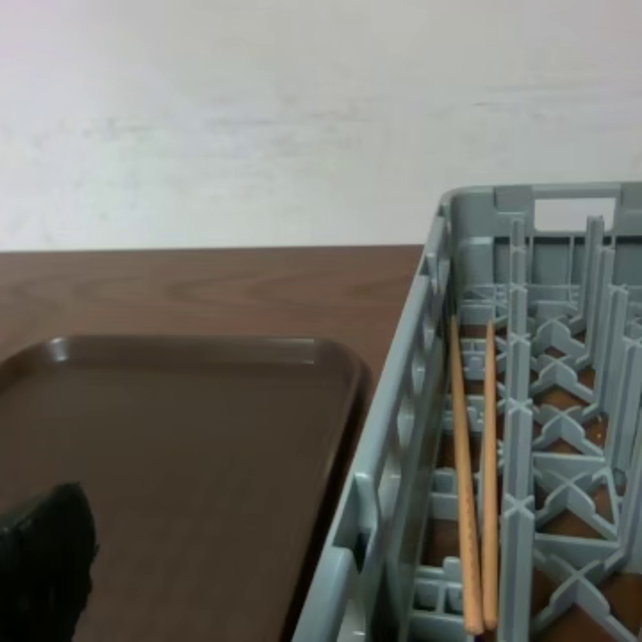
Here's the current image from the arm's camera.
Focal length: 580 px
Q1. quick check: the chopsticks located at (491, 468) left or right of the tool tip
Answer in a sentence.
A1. To grasp the chopsticks located at (491, 468), the jaws have to slide right.

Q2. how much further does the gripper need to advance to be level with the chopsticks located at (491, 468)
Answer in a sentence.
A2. Moving straight along its axis, the tool tip reaches the level of the chopsticks located at (491, 468) after 181 millimetres.

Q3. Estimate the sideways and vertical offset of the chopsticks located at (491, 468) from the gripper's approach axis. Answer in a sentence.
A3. The sideways and vertical offset from the gripper's axis to the chopsticks located at (491, 468) is 67 millimetres to the right and 134 millimetres down.

